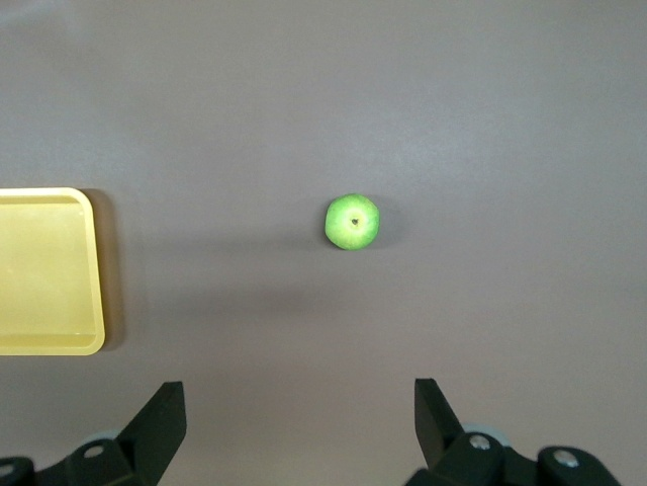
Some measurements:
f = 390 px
Planning a pinch grasp on the apple at 354,215: how wide is it, in inches? Leave out the unit. 2.9
How far back from the lens is the tray at 51,289, in inches? Leave out the unit. 24.8
Estimate the camera's range to the apple at 354,215. Give it in inches. Leave out the unit. 20.8
